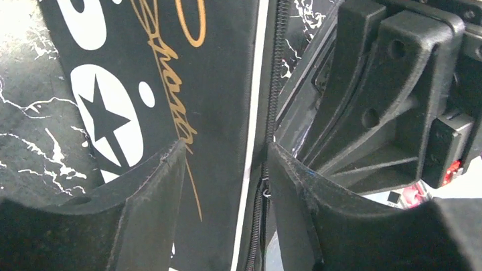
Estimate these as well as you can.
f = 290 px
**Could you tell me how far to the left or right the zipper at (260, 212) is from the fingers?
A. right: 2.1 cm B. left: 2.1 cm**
A

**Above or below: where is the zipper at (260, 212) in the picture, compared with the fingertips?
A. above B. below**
B

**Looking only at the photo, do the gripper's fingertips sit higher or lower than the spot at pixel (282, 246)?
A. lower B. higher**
B

